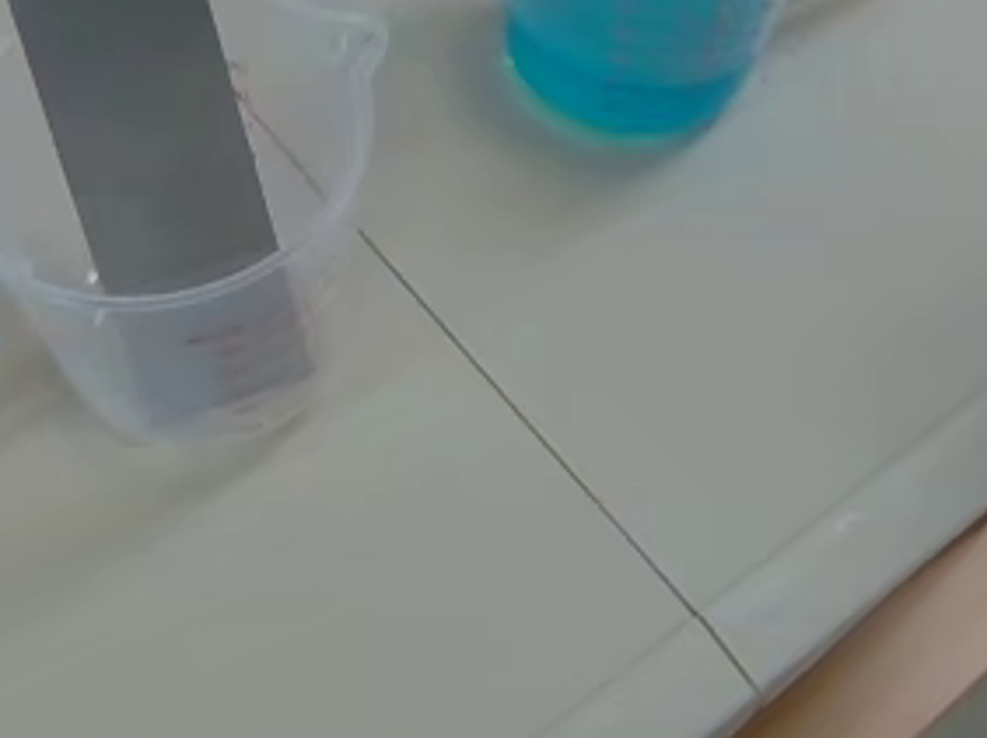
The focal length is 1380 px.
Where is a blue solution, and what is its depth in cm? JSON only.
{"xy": [635, 40], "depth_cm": 37.4}
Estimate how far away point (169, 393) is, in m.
0.326
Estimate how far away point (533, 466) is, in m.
0.351
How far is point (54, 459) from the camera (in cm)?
34.8
